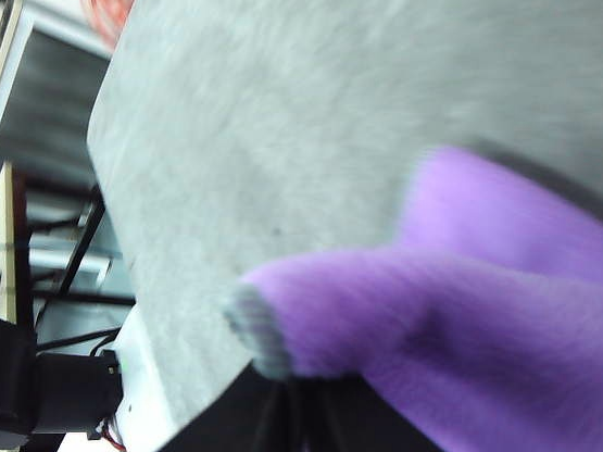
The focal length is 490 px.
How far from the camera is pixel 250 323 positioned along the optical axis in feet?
0.302

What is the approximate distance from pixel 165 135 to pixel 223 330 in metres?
0.219

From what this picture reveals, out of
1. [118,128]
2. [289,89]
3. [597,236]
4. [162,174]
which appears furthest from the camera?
[118,128]

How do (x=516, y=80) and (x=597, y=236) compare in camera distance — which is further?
(x=516, y=80)

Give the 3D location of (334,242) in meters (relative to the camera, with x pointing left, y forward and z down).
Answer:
(-0.016, 0.245, 0.008)

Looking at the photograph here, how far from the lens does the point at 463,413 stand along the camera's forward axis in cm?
12.4

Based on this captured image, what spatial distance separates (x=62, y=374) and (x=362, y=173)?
30.6cm

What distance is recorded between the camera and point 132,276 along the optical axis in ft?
1.446

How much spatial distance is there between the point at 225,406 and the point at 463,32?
0.189m

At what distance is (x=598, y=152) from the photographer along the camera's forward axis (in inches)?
6.26

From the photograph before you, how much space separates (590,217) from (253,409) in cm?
12.0

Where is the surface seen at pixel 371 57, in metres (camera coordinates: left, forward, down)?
(-0.036, 0.254, -0.087)

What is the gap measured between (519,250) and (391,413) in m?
0.094

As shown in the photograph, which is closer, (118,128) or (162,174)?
(162,174)

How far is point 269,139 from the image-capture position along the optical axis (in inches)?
12.24

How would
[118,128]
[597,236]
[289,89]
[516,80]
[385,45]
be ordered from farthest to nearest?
[118,128]
[289,89]
[385,45]
[516,80]
[597,236]

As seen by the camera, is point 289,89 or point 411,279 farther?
point 289,89

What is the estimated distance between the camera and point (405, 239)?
19.4cm

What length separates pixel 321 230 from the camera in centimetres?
25.5

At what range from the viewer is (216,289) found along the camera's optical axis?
1.060 feet

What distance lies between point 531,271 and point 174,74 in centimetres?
39.7

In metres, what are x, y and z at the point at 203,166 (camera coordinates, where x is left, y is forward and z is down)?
(0.075, 0.375, -0.045)

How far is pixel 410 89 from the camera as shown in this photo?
0.747ft
